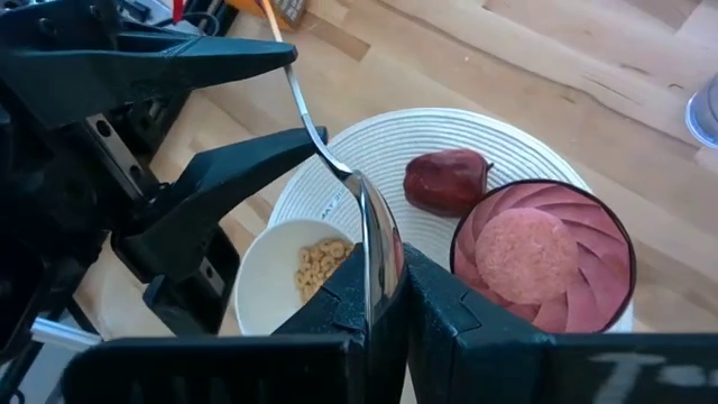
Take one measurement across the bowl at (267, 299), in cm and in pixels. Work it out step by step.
Physical span ≈ 12.7 cm
Edge pixels: (239, 326), (316, 220)
Apparent span = √((316 − 239)² + (326 − 220)²) = 131 px
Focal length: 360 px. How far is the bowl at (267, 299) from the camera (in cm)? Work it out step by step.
Depth = focal length × physical span / apparent span = 360 × 12.7 / 131 = 34.9 cm
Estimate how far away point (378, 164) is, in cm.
39.9
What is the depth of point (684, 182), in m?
0.302
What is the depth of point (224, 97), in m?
0.489
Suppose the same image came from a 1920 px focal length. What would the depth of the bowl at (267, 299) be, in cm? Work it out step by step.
Depth = focal length × physical span / apparent span = 1920 × 12.7 / 131 = 186.1 cm
